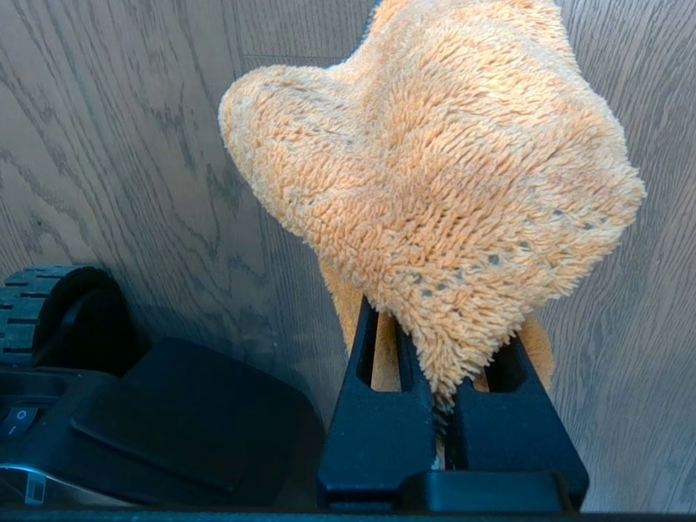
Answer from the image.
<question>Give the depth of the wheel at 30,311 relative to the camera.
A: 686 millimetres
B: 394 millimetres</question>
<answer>B</answer>
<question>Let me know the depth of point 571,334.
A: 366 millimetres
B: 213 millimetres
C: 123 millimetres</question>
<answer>A</answer>
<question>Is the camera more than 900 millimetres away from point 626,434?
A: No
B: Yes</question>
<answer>A</answer>
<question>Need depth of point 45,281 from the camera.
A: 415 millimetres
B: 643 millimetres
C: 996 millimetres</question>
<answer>A</answer>
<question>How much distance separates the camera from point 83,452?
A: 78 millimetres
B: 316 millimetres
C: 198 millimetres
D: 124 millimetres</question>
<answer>B</answer>
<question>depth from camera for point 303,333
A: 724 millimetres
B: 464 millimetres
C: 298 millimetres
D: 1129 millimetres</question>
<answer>B</answer>
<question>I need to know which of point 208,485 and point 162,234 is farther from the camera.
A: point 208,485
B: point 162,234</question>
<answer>B</answer>
